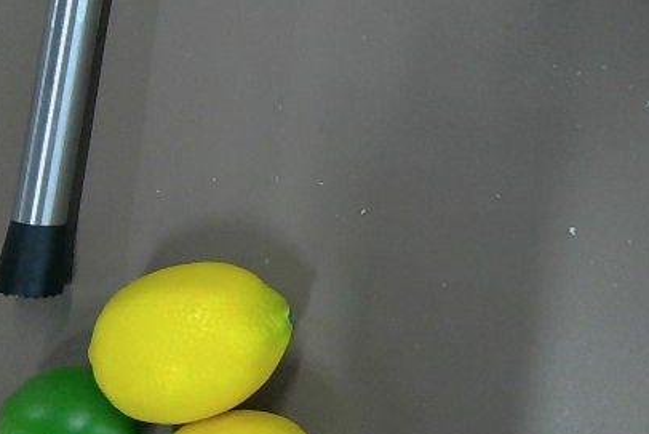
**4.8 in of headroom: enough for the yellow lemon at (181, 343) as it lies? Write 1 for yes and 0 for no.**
1

